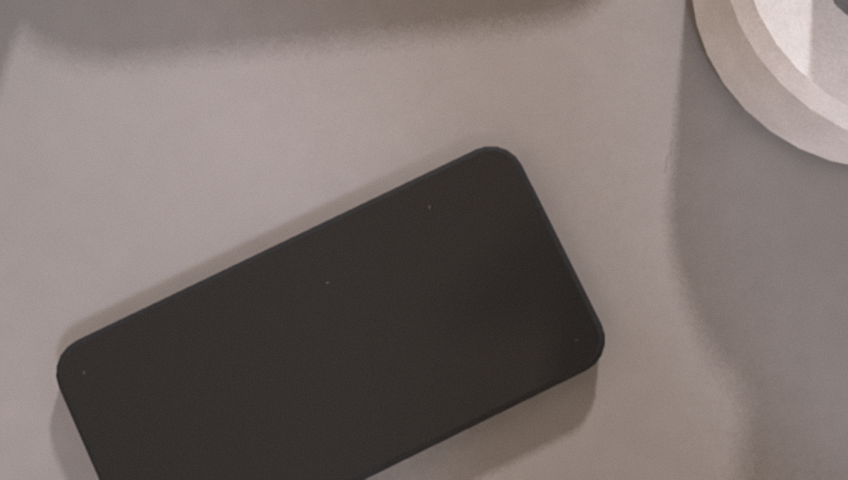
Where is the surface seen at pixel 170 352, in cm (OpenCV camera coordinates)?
(-7.2, 3.2, 25.1)

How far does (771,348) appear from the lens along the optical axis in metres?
0.26

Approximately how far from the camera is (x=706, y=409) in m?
0.26

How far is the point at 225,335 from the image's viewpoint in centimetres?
25.1

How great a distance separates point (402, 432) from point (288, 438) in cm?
3.2

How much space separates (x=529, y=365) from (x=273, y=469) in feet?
0.25

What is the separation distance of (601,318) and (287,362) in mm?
92

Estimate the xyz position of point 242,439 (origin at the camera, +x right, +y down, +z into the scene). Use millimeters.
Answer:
(-51, 56, 248)

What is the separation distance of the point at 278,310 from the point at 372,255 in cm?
3.1

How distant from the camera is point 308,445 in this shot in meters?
0.25

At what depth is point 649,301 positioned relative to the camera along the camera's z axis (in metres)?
0.26

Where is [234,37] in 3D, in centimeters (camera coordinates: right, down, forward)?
(-5.7, -6.1, 26.8)

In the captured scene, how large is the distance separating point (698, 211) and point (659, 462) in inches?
2.92

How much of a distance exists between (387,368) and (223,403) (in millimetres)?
47

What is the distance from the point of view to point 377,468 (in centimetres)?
24.8

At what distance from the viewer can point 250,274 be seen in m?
0.25

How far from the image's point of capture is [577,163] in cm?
26.4

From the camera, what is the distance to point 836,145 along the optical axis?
0.809 feet
